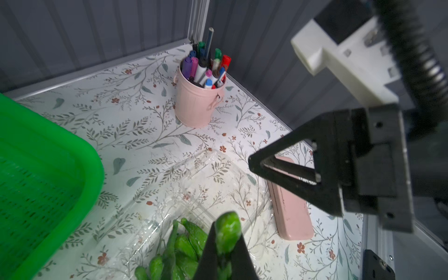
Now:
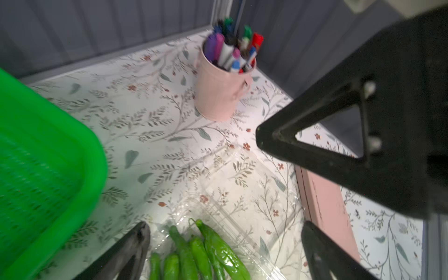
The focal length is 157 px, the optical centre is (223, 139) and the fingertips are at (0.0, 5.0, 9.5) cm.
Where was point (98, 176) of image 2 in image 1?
[96, 183]
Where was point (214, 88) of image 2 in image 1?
[191, 101]
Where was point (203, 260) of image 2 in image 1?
[189, 251]
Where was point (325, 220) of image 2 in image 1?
[287, 205]
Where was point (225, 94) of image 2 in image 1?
[202, 105]
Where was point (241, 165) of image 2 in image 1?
[218, 165]
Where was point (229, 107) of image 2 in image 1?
[206, 116]
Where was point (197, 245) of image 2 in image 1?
[183, 240]
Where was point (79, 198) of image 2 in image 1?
[79, 203]
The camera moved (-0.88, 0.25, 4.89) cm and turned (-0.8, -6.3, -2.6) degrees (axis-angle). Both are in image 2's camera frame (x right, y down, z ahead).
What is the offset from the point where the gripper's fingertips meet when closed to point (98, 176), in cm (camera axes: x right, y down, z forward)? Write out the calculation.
Same point in image 1: (96, 183)
Lens distortion: small
Corrected for the turn = (96, 183) rotated by (0.8, 6.3, 2.6) degrees = (121, 172)
Shift in x = 121 − 98 = 23 px
Pixels from centre = 121 − 223 = -102 px
Depth = (focal length × move right − pixels from centre × move ahead) ÷ shift = (157 × (-0.88) − (-102) × 4.89) ÷ 23 = (-138.16 − (-498.78)) ÷ 23 = 360.62 ÷ 23 = 15.7 cm
Right of the camera ≈ -12.6 cm
Down from the camera ≈ 3.5 cm
From the fingertips = (right, down, depth) − fingertips = (-12.6, 3.5, 15.7) − (0.0, 5.0, 9.5) = (-12.6, -1.5, 6.2) cm
Between the fingers? no
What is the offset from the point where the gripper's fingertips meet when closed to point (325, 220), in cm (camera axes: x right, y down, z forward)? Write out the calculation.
Same point in image 1: (287, 205)
Lens distortion: small
Corrected for the turn = (287, 205) rotated by (0.8, 6.3, 2.6) degrees = (304, 209)
Shift in x = 304 − 325 = -21 px
Pixels from centre = 304 − 223 = 81 px
Depth = (focal length × move right − pixels from centre × move ahead) ÷ shift = (157 × (-0.88) − 81 × 4.89) ÷ (-21) = (-138.16 − 396.09) ÷ (-21) = -534.25 ÷ (-21) = 25.4 cm
Right of the camera ≈ 16.6 cm
Down from the camera ≈ 12.3 cm
From the fingertips = (right, down, depth) − fingertips = (16.6, 12.3, 25.4) − (0.0, 5.0, 9.5) = (16.6, 7.3, 15.9) cm
Between the fingers? no
